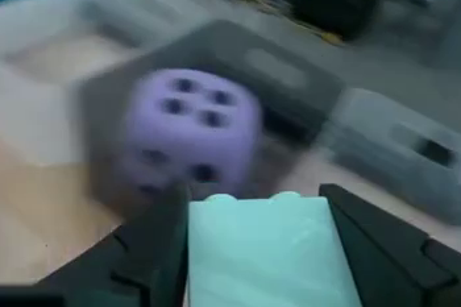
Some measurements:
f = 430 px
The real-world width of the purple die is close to 8.6 cm.
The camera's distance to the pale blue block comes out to 7.9 cm.
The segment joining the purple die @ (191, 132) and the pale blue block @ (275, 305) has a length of 18.7 cm.
